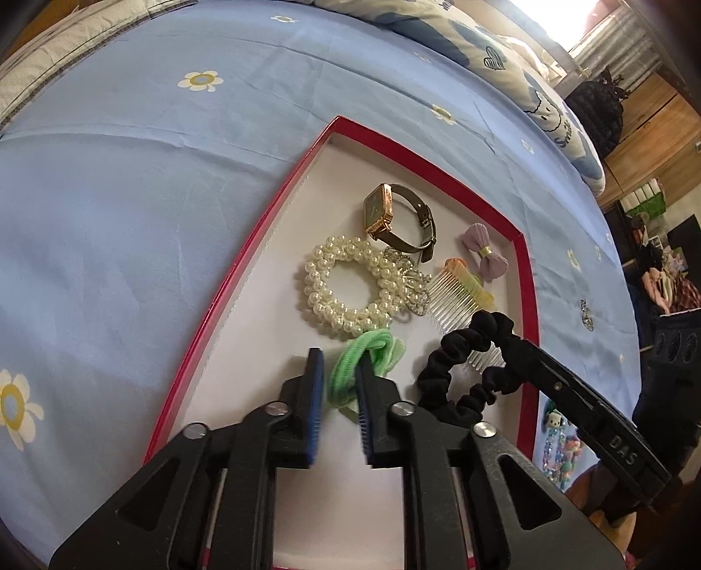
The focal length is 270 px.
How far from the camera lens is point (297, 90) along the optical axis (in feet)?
0.71

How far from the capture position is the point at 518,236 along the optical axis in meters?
0.22

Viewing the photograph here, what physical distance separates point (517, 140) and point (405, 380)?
588 mm

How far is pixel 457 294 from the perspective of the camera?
184 millimetres

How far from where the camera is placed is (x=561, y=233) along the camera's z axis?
0.34 meters

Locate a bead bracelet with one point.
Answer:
(559, 452)

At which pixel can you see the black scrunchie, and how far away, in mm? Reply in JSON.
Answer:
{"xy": [462, 357], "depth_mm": 146}

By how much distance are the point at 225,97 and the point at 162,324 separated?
0.656 feet

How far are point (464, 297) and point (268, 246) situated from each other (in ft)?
0.46

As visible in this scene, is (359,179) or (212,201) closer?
(212,201)

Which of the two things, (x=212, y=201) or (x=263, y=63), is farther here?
(x=263, y=63)

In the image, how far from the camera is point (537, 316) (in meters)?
0.18

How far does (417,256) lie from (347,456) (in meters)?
0.14

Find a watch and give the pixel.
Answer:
(394, 219)

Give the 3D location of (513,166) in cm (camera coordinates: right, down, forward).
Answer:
(28.7, -20.1, 34.2)

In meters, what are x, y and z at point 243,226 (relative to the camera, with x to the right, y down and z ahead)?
(-0.055, -0.036, 0.146)

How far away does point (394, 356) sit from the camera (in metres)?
0.13

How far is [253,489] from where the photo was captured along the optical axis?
0.05m

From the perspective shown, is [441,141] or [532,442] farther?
[441,141]

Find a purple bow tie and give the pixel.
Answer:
(484, 257)

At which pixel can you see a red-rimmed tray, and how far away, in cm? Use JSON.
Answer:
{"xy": [246, 250], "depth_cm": 11.1}

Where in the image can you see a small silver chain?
(586, 314)

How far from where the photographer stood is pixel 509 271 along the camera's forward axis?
22.1cm
